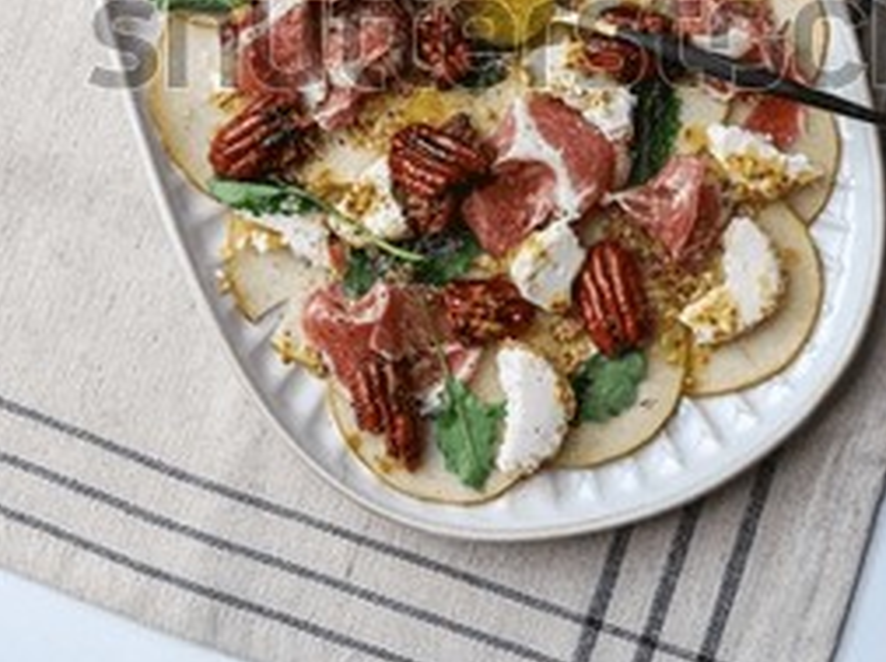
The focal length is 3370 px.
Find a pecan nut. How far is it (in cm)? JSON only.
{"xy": [435, 169], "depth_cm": 102.2}
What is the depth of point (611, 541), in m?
1.040
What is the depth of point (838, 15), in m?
1.027
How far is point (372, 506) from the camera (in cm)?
102.7
